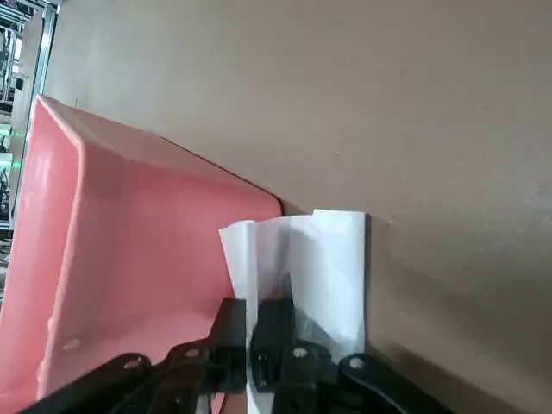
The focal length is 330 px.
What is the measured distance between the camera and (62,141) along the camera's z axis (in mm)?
298

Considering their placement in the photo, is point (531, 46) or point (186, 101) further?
point (186, 101)

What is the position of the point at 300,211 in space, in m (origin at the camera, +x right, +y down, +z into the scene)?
(0.012, 0.001, 0.179)

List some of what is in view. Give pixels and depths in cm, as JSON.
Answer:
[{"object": "pink tray", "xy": [130, 260], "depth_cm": 13.2}, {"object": "tissue", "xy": [323, 268], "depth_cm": 15.6}]

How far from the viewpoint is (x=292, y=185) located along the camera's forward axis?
18.6 centimetres

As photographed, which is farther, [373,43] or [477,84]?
[373,43]

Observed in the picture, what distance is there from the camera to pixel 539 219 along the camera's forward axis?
10.2 cm

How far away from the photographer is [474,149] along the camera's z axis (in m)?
0.118

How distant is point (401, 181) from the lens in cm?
13.7

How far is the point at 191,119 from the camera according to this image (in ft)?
0.945

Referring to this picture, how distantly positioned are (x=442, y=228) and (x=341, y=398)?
0.070 m

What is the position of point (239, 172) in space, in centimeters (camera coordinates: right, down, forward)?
(-2.7, -2.5, 22.5)

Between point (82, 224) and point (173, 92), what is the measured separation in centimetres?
24.5

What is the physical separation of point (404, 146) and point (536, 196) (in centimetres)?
5.0

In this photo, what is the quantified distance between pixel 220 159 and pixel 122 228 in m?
0.129

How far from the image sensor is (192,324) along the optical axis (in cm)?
16.7

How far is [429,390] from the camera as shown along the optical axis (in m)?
0.120

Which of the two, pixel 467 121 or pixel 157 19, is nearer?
pixel 467 121
